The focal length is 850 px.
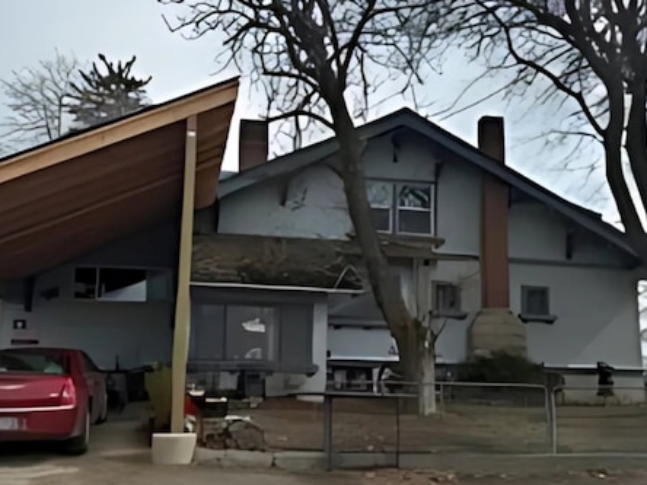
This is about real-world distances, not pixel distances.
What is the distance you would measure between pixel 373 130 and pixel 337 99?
5.55 meters

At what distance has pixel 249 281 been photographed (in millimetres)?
17021

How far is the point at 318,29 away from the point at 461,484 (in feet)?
31.9

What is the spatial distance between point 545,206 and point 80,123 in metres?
16.1

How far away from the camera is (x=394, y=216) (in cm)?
2219

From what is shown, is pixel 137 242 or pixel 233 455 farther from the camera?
pixel 137 242

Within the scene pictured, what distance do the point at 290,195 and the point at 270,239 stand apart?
1.82 m

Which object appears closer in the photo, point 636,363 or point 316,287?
point 316,287

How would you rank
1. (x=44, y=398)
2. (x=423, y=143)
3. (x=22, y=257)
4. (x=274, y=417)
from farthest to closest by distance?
(x=423, y=143)
(x=22, y=257)
(x=274, y=417)
(x=44, y=398)

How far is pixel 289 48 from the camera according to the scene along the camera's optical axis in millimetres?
16613

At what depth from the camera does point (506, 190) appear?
22.5m

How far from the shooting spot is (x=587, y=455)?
1091 cm

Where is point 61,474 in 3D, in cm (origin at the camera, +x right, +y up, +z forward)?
(-295, -261, 944)

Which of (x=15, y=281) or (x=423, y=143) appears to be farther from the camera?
(x=423, y=143)

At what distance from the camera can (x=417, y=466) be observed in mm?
10435

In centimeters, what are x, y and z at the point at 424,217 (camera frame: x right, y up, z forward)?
(264, 64, 2234)

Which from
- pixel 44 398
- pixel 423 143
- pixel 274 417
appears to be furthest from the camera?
pixel 423 143

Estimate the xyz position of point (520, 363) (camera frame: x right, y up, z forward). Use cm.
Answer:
(469, -288, 2043)

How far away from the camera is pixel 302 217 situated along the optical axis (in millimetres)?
21572

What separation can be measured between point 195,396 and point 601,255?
46.9 ft

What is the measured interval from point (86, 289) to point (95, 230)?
2957 millimetres

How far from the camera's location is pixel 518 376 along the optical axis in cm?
2024

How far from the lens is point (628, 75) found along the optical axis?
16.3 metres
